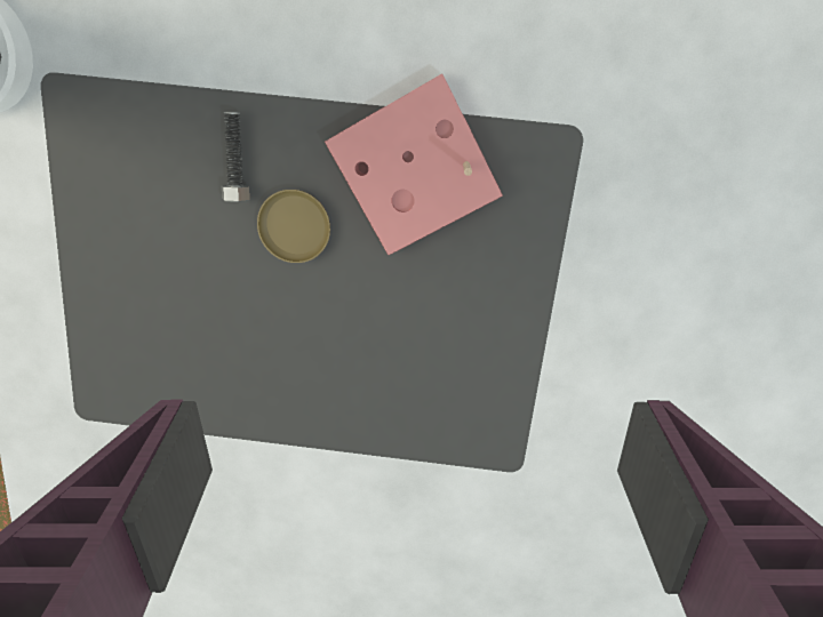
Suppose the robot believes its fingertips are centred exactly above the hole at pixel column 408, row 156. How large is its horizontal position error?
approximately 34 millimeters

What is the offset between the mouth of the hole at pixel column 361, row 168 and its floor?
approximately 16 millimeters

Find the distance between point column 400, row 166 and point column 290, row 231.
approximately 103 millimeters

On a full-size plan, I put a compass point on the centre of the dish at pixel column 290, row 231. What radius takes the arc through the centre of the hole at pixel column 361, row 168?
approximately 72 millimeters

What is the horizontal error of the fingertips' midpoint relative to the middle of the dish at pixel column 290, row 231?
approximately 120 millimeters

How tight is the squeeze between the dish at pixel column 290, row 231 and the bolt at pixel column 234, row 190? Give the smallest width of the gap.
approximately 10 millimeters

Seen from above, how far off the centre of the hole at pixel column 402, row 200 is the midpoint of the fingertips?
approximately 32 millimeters

